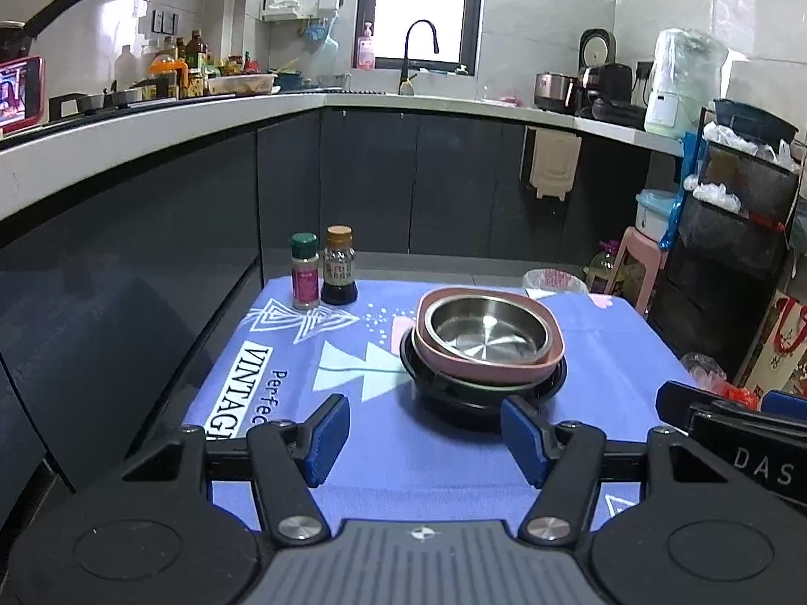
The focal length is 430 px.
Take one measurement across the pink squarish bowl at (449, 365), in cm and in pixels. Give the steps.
Real size ~ 14.1 cm
Edges: (415, 328), (564, 346)
Size in pixels = sqrt((564 - 415)**2 + (346 - 328)**2) = 150 px
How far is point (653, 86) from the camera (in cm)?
112.8
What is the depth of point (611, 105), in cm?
129.7
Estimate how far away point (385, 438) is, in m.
0.365
